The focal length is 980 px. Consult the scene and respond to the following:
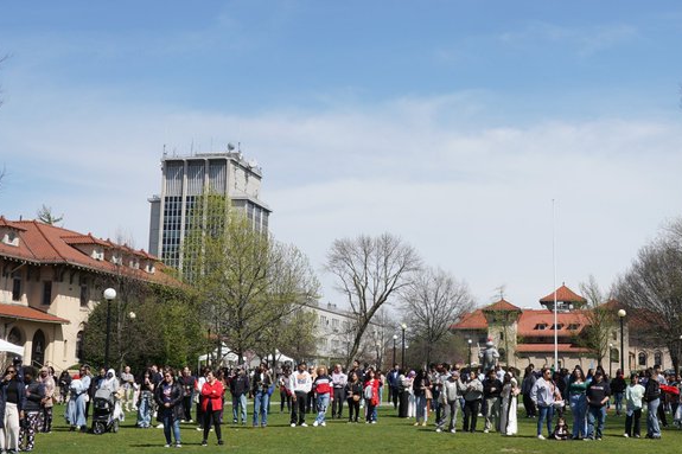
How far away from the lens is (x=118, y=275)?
216 ft

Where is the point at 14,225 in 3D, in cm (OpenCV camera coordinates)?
(-1990, -7, 6266)

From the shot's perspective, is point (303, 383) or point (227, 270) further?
point (227, 270)

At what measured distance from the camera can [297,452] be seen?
20.3 m

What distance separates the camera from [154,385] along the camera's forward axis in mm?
26638

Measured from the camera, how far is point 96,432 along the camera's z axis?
26.8m

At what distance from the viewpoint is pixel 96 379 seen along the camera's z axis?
28.7 m

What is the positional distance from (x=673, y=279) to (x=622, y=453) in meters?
41.9

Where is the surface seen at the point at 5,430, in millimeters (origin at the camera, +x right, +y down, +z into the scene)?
(-6635, 4070, 20314)

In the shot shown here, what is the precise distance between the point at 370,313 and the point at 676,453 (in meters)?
57.6

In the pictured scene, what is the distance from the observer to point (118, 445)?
22528 millimetres

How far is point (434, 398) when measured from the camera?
31.5 m

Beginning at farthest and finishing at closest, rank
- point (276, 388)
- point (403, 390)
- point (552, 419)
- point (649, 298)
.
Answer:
point (649, 298), point (276, 388), point (403, 390), point (552, 419)

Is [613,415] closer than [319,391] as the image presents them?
No

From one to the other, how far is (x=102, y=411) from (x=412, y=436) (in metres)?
8.21

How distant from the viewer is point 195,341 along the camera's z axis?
57.8m

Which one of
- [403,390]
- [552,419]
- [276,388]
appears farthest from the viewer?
[276,388]

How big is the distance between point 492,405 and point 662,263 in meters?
39.3

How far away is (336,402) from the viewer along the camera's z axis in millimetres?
38108

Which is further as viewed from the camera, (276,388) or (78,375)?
(276,388)

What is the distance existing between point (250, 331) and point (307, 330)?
11.9m

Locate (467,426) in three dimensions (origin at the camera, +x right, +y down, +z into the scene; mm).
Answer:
(3652, 5713, 27864)

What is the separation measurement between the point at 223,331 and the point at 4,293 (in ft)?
44.8
